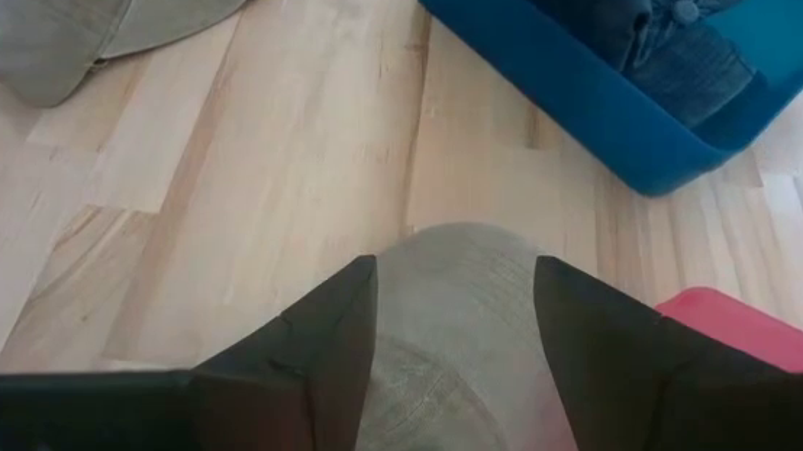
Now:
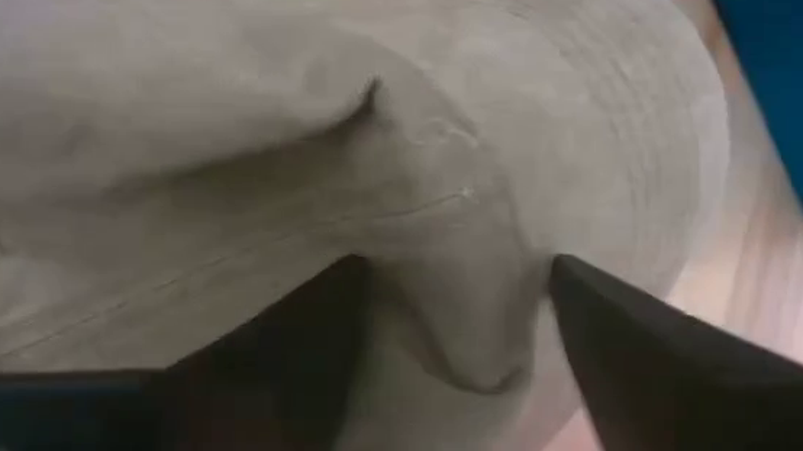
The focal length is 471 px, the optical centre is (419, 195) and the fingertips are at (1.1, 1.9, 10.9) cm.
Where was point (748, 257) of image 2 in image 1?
[601, 221]
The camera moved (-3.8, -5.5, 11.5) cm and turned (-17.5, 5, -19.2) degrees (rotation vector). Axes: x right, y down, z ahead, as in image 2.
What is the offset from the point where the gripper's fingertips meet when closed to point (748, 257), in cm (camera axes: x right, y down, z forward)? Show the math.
Same point in image 1: (601, 221)
Lens distortion: small
Without the rotation = (601, 221) rotated by (17.5, -5, 19.2) degrees = (563, 130)
Shift in x = 563 - 748 = -185 px
Pixels from centre = 563 - 419 = 144 px
Depth = (focal length · move right - pixels from centre · move ahead) / shift = (471 · (-3.8) - 144 · 11.5) / (-185) = (-1789.8 - 1656) / (-185) = -3445.8 / (-185) = 18.6 cm
Right of the camera ≈ 13.2 cm
Down from the camera ≈ 2.5 cm
Offset = (right, down, depth) - fingertips = (13.2, 2.5, 18.6) - (1.1, 1.9, 10.9) = (12.1, 0.6, 7.7) cm
Would the fingertips close on that exact spot? no
